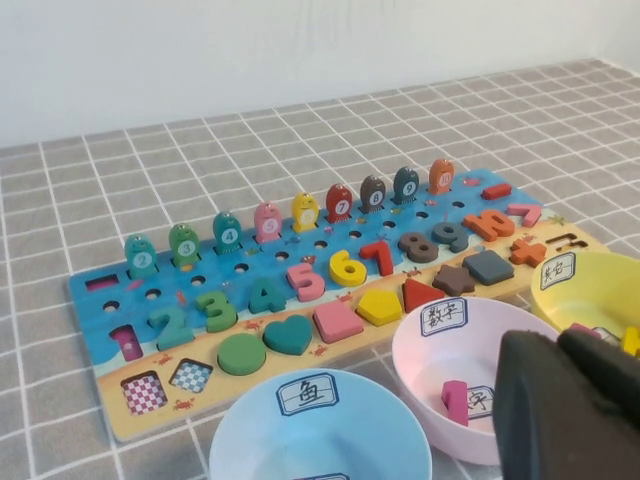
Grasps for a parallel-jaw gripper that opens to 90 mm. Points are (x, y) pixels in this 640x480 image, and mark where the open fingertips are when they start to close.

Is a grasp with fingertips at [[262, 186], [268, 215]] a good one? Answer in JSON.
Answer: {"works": false, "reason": "misses"}

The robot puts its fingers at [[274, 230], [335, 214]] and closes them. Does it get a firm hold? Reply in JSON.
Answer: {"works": false, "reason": "blocked"}

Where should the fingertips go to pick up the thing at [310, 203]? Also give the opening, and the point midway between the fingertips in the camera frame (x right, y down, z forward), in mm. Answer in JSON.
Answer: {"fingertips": [[288, 210], [309, 234]], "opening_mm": 45, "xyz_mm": [-21, -23, 571]}

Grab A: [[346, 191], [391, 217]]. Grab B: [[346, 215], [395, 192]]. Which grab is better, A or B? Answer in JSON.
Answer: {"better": "A", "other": "blocked"}

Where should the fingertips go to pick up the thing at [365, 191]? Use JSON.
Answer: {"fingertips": [[349, 201], [395, 204]]}

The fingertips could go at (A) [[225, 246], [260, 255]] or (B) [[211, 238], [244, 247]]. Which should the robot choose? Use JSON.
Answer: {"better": "B", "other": "finger_hits_object"}

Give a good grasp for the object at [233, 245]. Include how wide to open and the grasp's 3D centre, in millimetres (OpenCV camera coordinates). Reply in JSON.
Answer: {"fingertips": [[202, 244], [253, 240]], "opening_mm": 45, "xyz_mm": [-83, -4, 541]}

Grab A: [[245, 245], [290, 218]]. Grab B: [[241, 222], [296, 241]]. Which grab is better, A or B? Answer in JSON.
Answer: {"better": "B", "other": "blocked"}

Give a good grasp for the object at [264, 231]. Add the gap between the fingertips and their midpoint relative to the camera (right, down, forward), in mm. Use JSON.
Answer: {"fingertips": [[240, 219], [297, 244]], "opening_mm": 68, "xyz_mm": [-49, -14, 557]}

